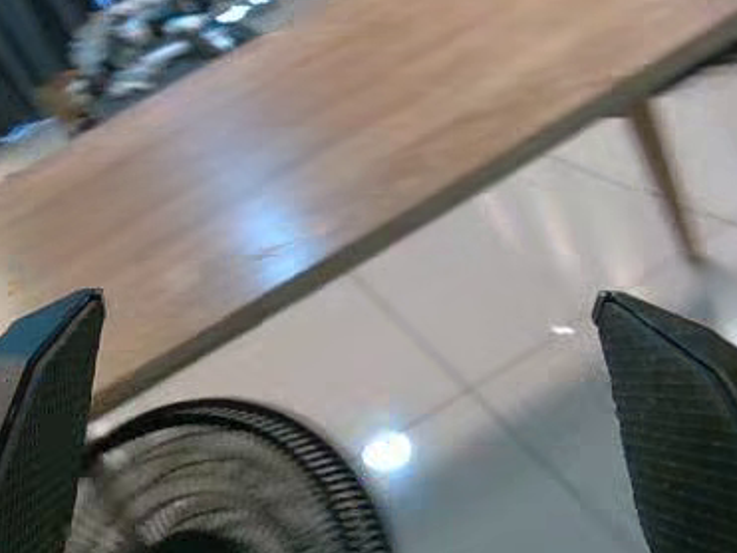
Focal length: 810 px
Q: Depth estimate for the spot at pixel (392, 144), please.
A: The camera is 544 millimetres from the spot at pixel (392, 144).
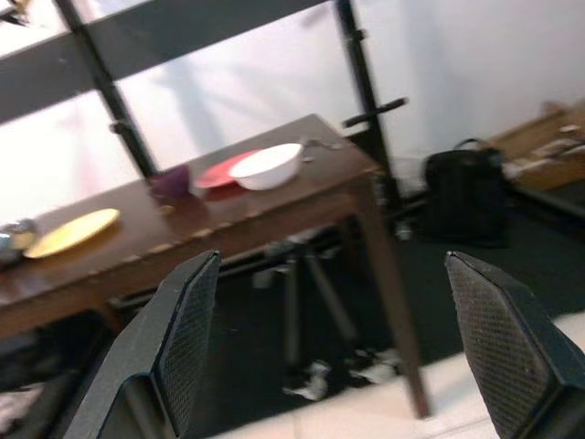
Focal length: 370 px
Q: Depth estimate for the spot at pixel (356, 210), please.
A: The camera is 614 millimetres from the spot at pixel (356, 210).
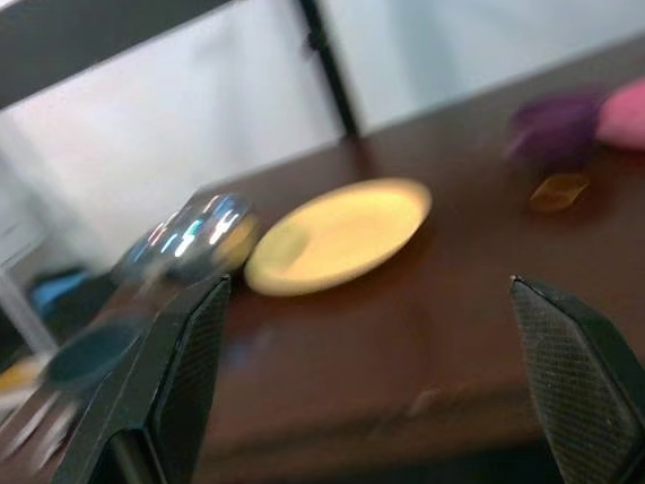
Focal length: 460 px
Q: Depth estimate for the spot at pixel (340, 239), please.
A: The camera is 482 millimetres from the spot at pixel (340, 239).
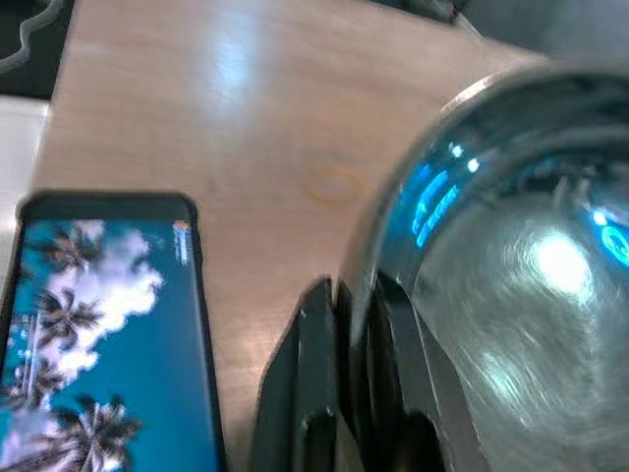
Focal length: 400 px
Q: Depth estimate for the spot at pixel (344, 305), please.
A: The camera is 84 millimetres from the spot at pixel (344, 305).
